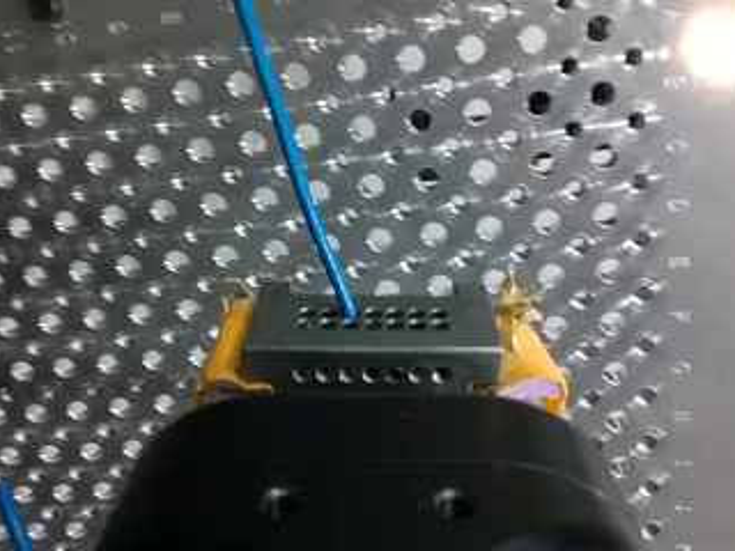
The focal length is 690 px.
The real-world distance between the surface at (462, 226) and the surface at (591, 255) is approximately five centimetres.
Relative to the camera, the perforated worktop at (58, 230) sits at a depth of twenty-seven centimetres.
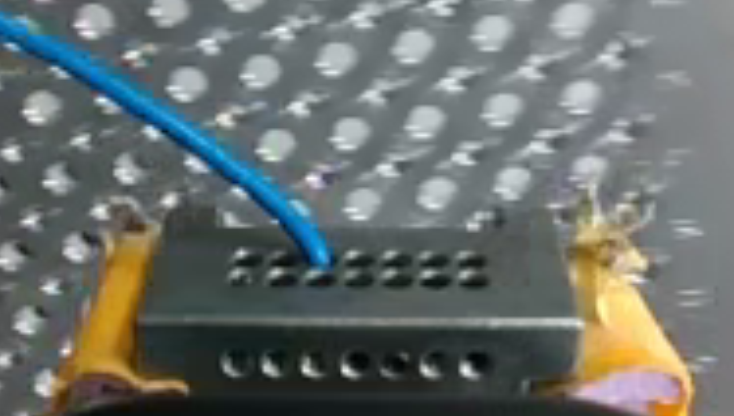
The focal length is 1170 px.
The real-world distance between the surface at (410, 186) and the surface at (84, 45) is approximately nine centimetres.
Relative to the camera, the surface at (249, 155) sits at a depth of thirty-one centimetres.
